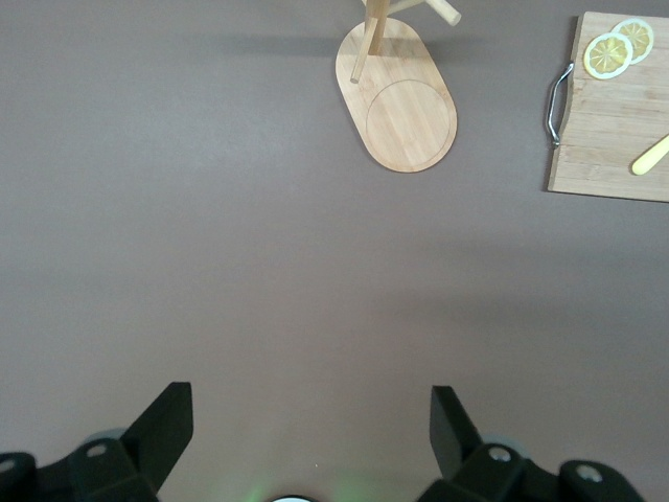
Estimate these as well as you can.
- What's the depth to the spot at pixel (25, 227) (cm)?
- 63.0 cm
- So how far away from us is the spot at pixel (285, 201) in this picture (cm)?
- 61.0 cm
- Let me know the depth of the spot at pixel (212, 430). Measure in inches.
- 26.8 in
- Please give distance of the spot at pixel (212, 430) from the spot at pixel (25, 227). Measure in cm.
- 44.2 cm
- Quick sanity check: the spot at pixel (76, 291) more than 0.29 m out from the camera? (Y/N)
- Y
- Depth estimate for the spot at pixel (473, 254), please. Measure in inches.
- 24.2 in
